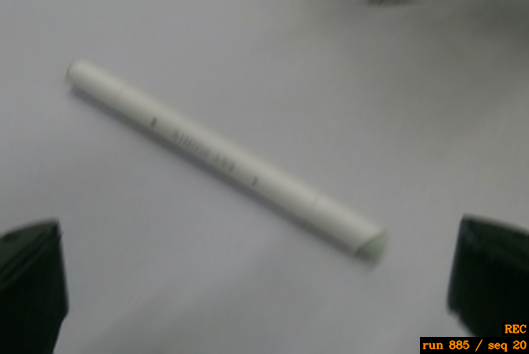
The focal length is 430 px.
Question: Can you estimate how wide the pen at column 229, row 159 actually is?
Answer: 1.3 centimetres

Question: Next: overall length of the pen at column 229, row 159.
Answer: 14.5 centimetres

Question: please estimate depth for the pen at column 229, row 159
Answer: 16.1 centimetres

